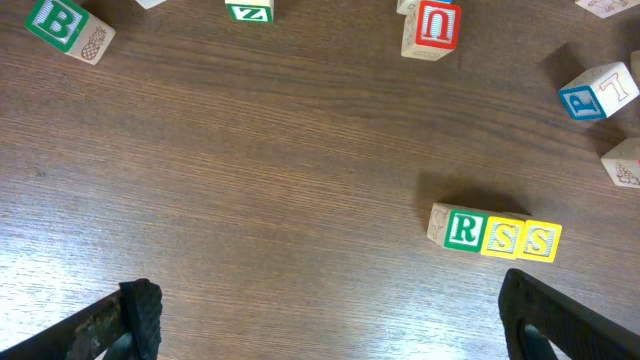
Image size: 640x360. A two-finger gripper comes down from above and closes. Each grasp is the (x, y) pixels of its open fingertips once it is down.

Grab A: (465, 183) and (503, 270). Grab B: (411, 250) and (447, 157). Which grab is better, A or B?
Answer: A

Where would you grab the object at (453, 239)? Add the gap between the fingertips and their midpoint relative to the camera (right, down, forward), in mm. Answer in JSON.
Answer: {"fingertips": [[479, 260], [491, 197]], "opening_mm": 54, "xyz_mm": [137, 40, 268]}

